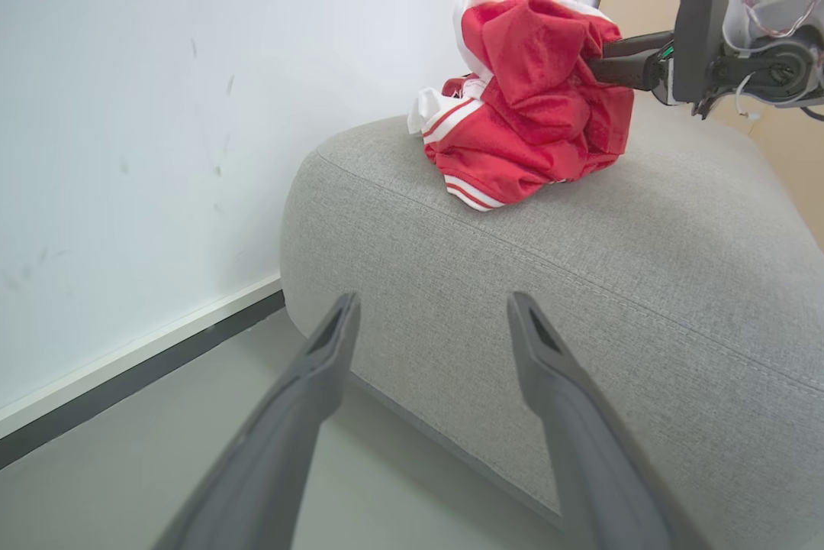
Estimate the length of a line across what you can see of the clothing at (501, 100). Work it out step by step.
Physical span ≈ 16.3 cm
Edge pixels: (407, 122), (594, 79)
Span in pixels = √((594 − 407)² + (122 − 79)²) = 192 px
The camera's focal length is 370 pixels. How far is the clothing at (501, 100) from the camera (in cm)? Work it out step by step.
Distance from the camera = focal length × physical span ÷ span in pixels = 370 × 16.3 ÷ 192 = 31.4 cm
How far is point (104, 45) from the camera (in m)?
0.295
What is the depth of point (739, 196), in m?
0.370
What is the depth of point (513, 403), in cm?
30.9
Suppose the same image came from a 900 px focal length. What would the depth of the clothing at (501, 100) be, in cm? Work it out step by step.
Distance from the camera = focal length × physical span ÷ span in pixels = 900 × 16.3 ÷ 192 = 76.4 cm
